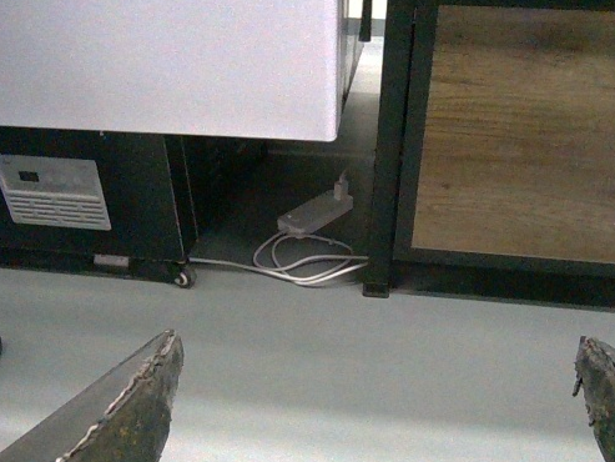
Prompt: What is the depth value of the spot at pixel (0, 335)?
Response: 0.894 meters

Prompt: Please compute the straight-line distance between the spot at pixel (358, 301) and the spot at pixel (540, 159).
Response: 0.408 meters

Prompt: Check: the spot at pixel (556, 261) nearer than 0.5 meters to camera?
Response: No

